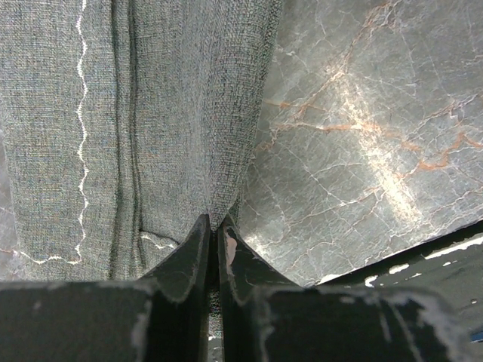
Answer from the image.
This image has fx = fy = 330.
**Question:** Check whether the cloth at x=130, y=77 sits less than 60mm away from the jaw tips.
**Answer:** No.

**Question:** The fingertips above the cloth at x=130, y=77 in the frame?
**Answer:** No.

